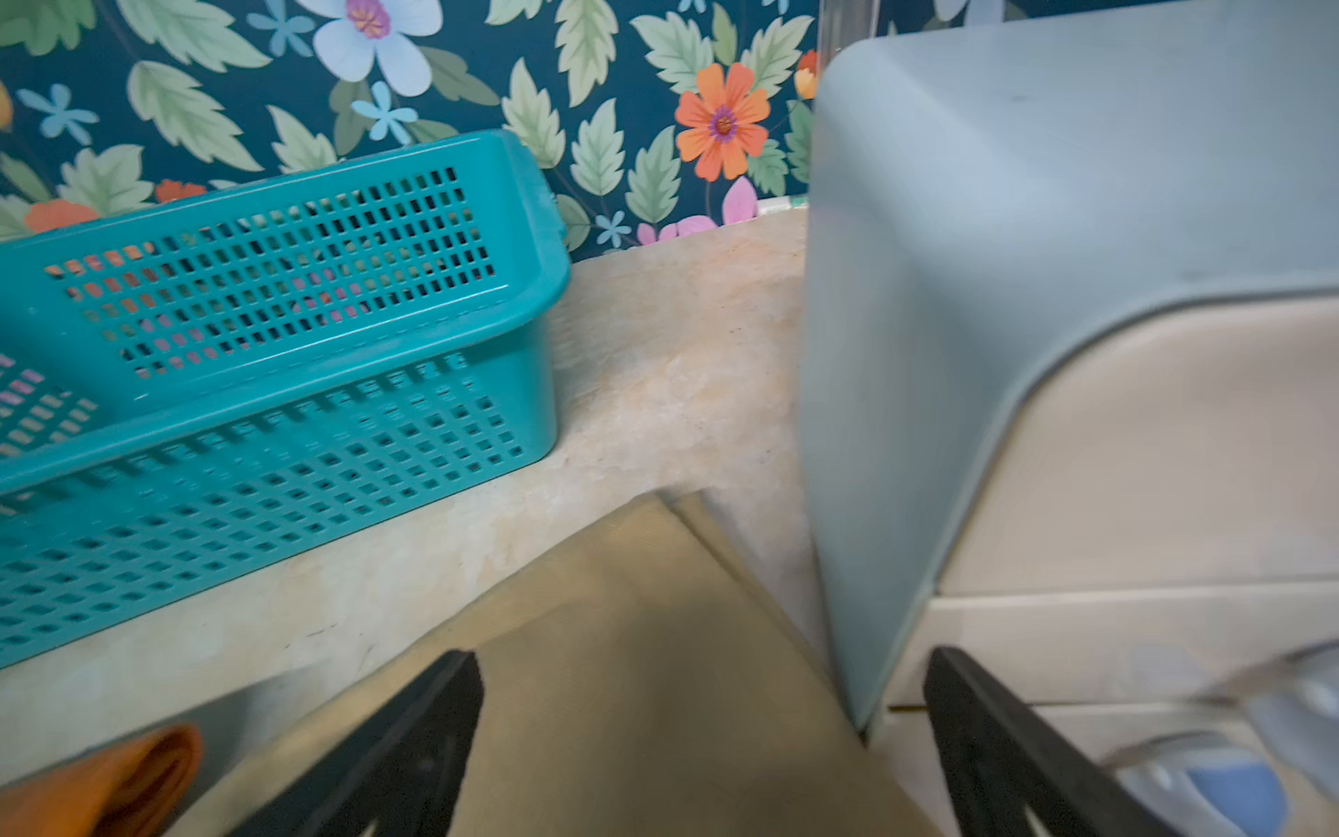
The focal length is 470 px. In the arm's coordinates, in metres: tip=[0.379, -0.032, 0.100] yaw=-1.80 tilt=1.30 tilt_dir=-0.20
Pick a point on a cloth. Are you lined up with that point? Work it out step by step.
Cloth: pixel (662, 719)
Where the gripper would land if lowered vertically: (713, 789)
Offset right in the image ≈ -0.017 m
Offset up in the image ≈ 0.019 m
Image right, in the arm's axes = (cos(yaw), sin(yaw)) = (cos(-1.80), sin(-1.80)) = (-0.227, -0.974)
Image up, in the arm's axes = (-sin(yaw), cos(yaw)) = (0.974, -0.227)
Move = offset right × image right + offset up × image up = -0.017 × (-0.227, -0.974) + 0.019 × (0.974, -0.227) = (0.022, 0.012) m
Goal = tip + move = (0.379, -0.032) + (0.022, 0.012) = (0.401, -0.020) m
Distance to move = √(0.022² + 0.012²) = 0.025 m
Lined up (within 0.02 m)? 0.025 ≥ 0.02, so no
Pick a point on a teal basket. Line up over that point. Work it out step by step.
Teal basket: pixel (337, 321)
Where the gripper would land if lowered vertically: (713, 789)
Offset right in the image ≈ -0.269 m
Offset up in the image ≈ 0.269 m
Image right, in the arm's axes = (cos(yaw), sin(yaw)) = (cos(-1.80), sin(-1.80)) = (-0.227, -0.974)
Image up, in the arm's axes = (-sin(yaw), cos(yaw)) = (0.974, -0.227)
Move = offset right × image right + offset up × image up = -0.269 × (-0.227, -0.974) + 0.269 × (0.974, -0.227) = (0.323, 0.201) m
Goal = tip + move = (0.379, -0.032) + (0.323, 0.201) = (0.702, 0.169) m
Distance to move = √(0.323² + 0.201²) = 0.380 m
Lined up before the move (within 0.02 m)? 0.380 ≥ 0.02, so no
